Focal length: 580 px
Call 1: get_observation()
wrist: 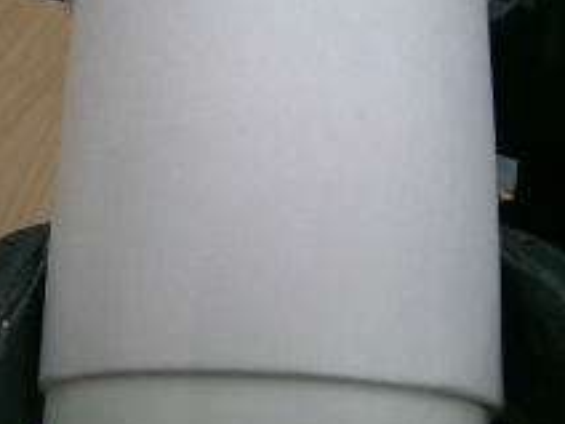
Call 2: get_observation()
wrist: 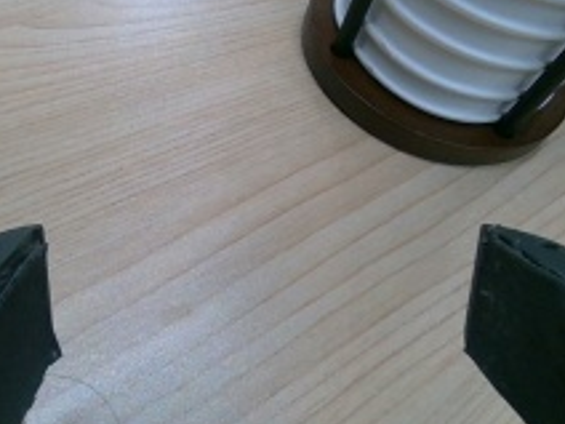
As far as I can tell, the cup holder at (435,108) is 211 millimetres from the camera.
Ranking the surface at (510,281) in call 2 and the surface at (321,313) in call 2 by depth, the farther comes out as the surface at (321,313) in call 2.
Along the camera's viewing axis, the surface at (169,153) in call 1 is 63 millimetres out.
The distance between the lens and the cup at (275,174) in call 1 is 60 millimetres.
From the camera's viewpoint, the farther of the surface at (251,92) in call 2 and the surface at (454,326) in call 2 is the surface at (251,92) in call 2.
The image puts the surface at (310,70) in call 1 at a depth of 62 millimetres.
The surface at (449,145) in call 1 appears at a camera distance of 69 millimetres.
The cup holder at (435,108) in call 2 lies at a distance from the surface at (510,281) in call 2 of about 130 millimetres.
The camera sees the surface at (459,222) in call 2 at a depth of 205 millimetres.
